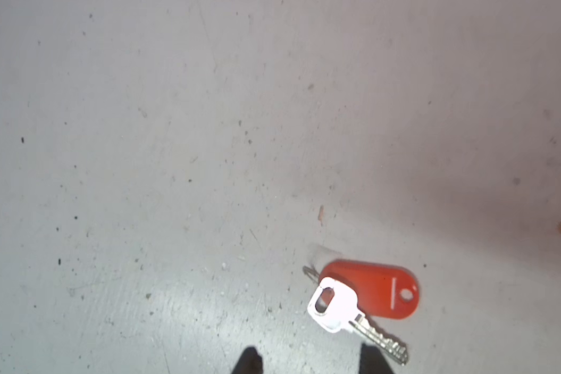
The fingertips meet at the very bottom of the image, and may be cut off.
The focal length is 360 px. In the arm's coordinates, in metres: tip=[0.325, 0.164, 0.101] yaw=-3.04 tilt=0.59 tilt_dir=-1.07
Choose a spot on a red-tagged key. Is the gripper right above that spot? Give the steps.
Red-tagged key: at (387, 290)
Where the gripper would land: (346, 284)
Offset right in the image ≈ 0.020 m
Offset up in the image ≈ -0.002 m
Image right, in the arm's axes = (cos(yaw), sin(yaw)) = (cos(-3.04), sin(-3.04)) = (-0.995, -0.101)
Image up, in the arm's axes = (-sin(yaw), cos(yaw)) = (0.101, -0.995)
Move = offset right × image right + offset up × image up = 0.020 × (-0.995, -0.101) + (-0.002) × (0.101, -0.995) = (-0.020, 0.000) m
Goal = tip + move = (0.325, 0.164) + (-0.020, 0.000) = (0.305, 0.164) m
Distance to move = √((-0.020)² + 0.000²) = 0.02000 m
Lined up (within 0.02 m)? 0.02000 ≥ 0.02, so no
